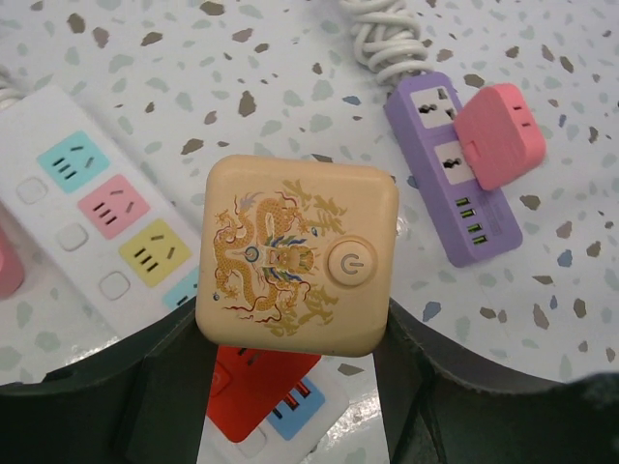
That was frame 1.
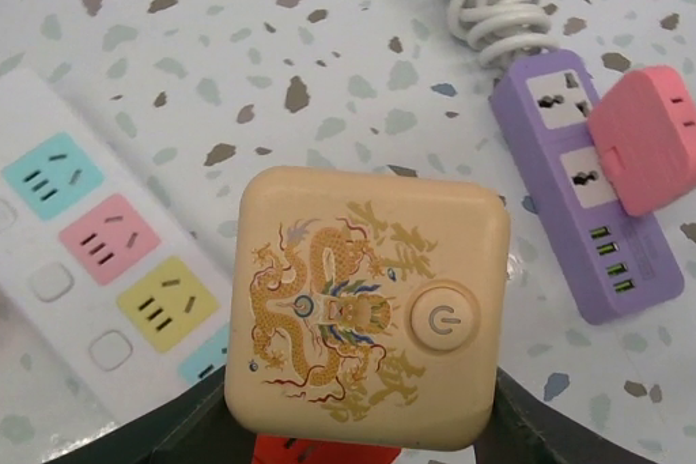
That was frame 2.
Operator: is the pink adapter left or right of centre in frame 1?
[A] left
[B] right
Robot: [B] right
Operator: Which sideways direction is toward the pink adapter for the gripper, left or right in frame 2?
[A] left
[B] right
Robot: [B] right
